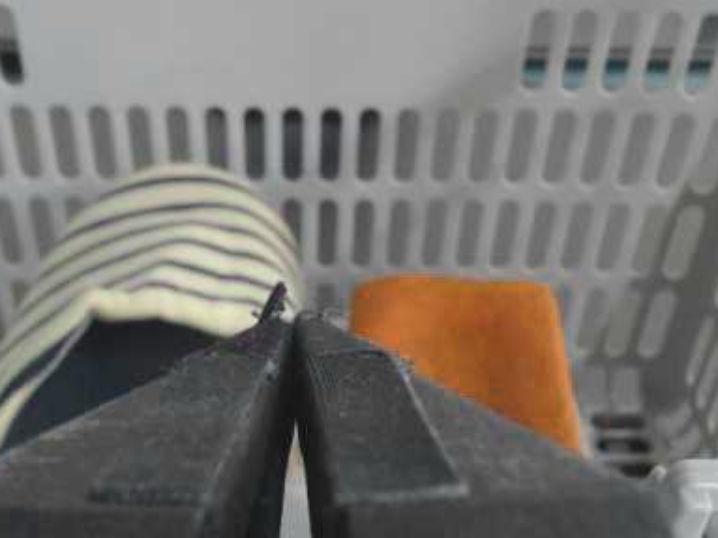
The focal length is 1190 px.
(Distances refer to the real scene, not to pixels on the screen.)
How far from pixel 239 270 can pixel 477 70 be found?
0.125 metres

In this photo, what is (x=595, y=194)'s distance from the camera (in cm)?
51.1

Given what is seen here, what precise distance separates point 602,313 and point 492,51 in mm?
154

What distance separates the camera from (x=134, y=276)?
0.401 m

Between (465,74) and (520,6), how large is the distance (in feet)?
0.112

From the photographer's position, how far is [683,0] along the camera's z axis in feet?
1.460

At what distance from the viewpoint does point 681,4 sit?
446mm

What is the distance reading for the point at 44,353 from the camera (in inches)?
14.80

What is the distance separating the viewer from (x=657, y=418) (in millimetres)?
549

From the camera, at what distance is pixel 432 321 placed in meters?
0.436

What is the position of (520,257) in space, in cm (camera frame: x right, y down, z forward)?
(7.2, -0.5, 53.4)

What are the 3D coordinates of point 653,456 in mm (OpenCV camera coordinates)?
(131, 84, 535)

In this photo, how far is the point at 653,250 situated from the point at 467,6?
0.157m

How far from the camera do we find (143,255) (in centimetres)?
41.4

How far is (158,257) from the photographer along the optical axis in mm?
410

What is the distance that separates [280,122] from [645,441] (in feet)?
0.731

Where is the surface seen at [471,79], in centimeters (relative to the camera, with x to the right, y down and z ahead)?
(4.4, -7.3, 46.5)

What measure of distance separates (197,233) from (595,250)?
19.0cm
